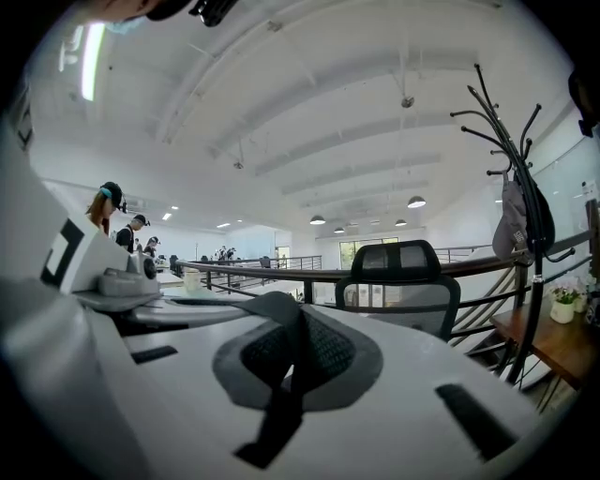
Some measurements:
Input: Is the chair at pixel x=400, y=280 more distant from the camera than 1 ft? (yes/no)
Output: Yes.
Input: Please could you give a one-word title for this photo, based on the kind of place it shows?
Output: Workspace
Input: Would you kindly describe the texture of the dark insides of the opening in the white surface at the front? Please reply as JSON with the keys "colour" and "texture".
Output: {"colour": "black", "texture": "mesh-like"}
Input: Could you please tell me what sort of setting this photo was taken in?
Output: A bright indoor workspace
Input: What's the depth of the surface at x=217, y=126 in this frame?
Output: Roughly 6.9 ft from the viewpoint.
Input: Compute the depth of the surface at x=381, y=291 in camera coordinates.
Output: I'd estimate 1.7 ft.
